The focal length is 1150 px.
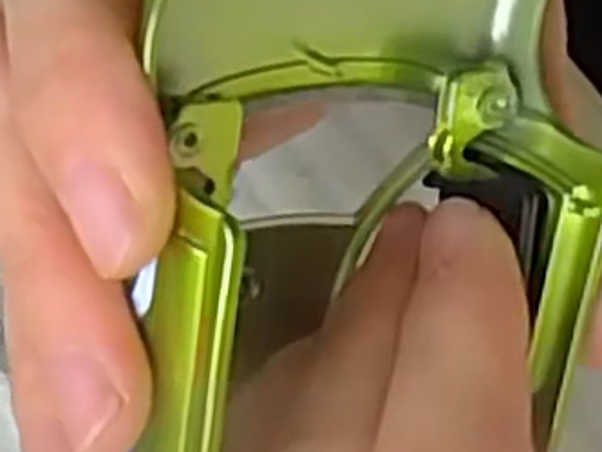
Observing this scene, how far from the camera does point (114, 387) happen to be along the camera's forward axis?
11.4cm

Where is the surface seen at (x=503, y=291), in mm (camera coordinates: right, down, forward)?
(21, 7, 129)

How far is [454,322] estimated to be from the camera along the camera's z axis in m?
0.126

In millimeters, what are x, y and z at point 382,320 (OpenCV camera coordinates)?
(9, 11, 136)

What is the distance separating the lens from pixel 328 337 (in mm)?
139

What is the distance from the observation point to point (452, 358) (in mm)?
123

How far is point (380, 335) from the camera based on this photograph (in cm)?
13.4

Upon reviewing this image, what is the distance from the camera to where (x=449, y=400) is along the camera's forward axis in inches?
4.68

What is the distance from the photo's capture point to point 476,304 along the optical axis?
0.128 meters

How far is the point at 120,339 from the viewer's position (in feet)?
0.377

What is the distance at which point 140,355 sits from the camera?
11.6 cm
